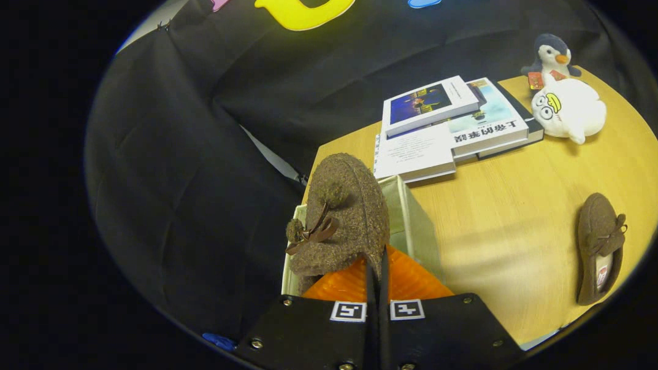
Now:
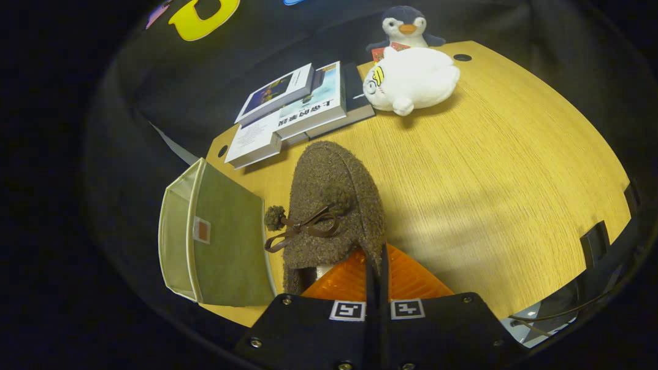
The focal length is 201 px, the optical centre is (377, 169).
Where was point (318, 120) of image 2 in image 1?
[501, 140]
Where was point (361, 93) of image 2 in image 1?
[531, 116]
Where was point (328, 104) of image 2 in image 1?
[513, 125]
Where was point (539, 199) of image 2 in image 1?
out of view
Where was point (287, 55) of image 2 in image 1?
[415, 63]
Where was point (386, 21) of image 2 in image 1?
[543, 47]
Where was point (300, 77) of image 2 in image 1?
[459, 90]
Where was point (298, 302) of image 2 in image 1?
on the gripper
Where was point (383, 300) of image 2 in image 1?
on the gripper
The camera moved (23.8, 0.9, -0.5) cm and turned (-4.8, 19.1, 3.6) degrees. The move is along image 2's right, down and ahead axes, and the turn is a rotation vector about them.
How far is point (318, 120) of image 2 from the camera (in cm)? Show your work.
Same point in image 1: (501, 140)
Lens distortion: too large to triangulate
Estimated depth ≈ 38.8 cm
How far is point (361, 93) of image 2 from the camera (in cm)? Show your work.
Same point in image 1: (531, 116)
Lens distortion: too large to triangulate
Estimated depth ≈ 42.1 cm
